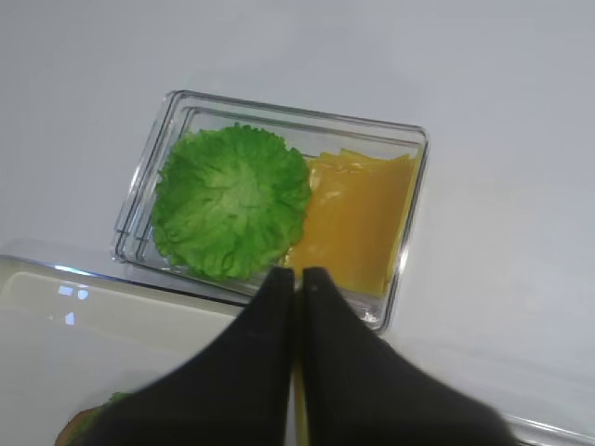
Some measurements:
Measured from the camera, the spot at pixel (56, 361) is 37.6 centimeters away.
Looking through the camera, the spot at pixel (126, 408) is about 5.5 centimeters away.
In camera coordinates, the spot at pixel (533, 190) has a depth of 32.8 centimeters.
